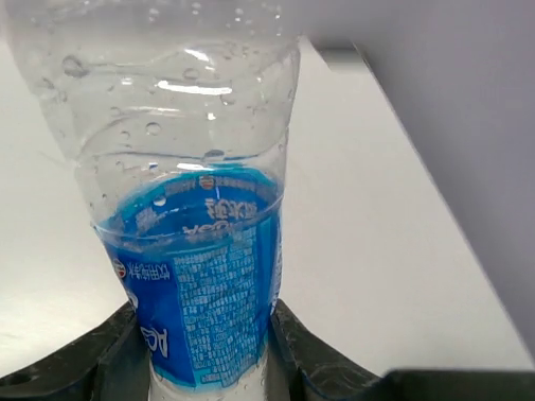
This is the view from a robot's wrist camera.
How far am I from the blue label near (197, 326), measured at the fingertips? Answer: approximately 0.038 m
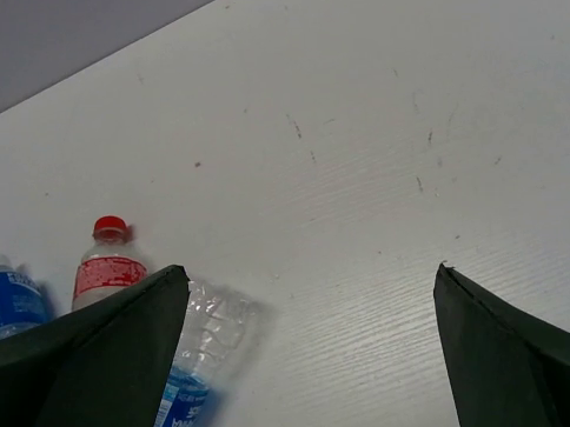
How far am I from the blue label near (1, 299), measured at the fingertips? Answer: approximately 0.410 m
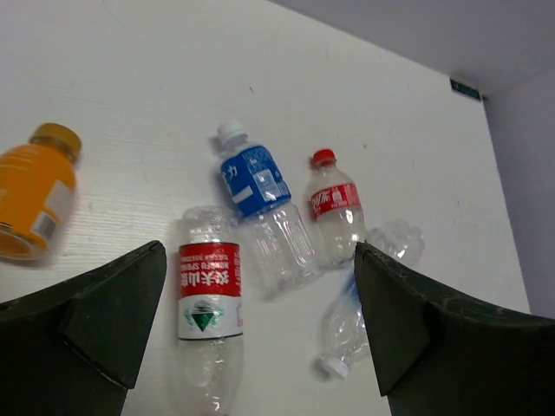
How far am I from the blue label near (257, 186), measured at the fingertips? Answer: approximately 0.227 m
